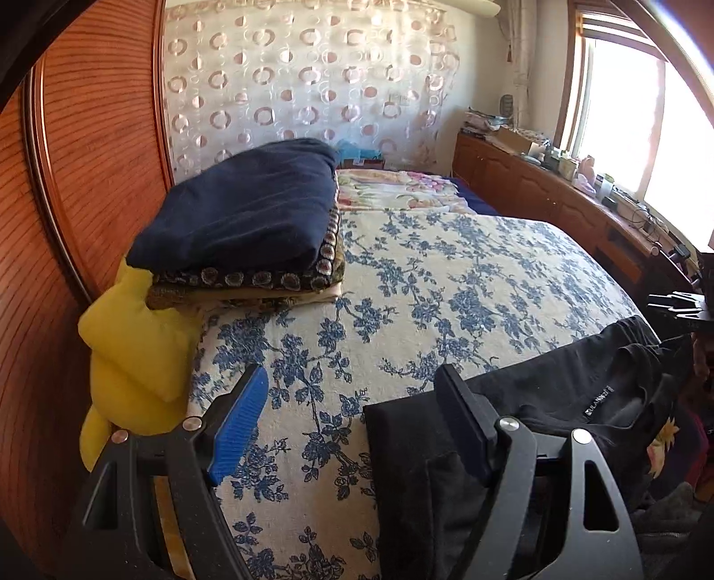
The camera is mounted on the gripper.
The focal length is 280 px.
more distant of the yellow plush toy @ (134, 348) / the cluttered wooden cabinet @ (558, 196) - The cluttered wooden cabinet.
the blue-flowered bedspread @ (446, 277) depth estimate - 11.9 inches.
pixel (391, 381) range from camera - 7.9 inches.
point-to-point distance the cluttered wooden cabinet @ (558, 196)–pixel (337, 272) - 65.0 inches.
